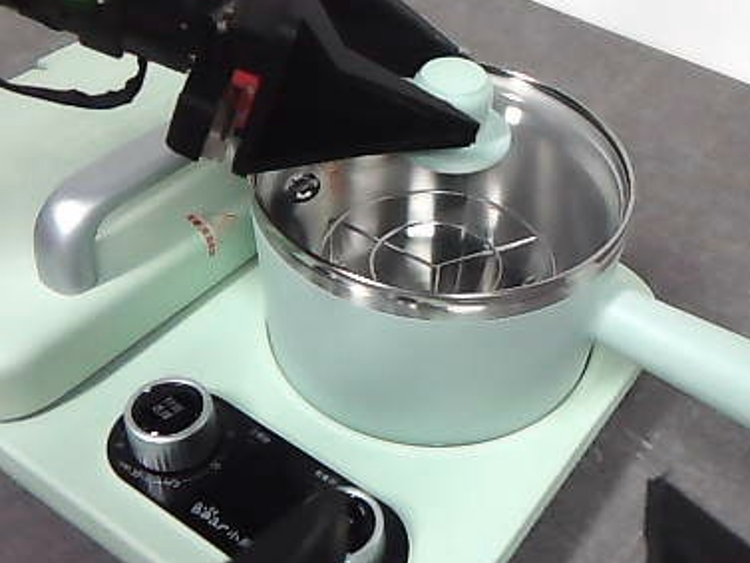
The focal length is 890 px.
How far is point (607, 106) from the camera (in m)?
0.677
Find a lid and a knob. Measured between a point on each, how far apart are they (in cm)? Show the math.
Lid: pixel (492, 225), depth ≈ 39.8 cm
Knob: pixel (170, 414), depth ≈ 34.7 cm
Difference in the image plane ≈ 14.6 cm
Depth difference = 39.8 - 34.7 = 5.1 cm
Straight-line distance = sqrt(difference in the image plane^2 + depth difference^2) = sqrt(14.6^2 + 5.1^2) = 15.5 cm
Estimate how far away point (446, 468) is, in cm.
36.9
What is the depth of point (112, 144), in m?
0.440
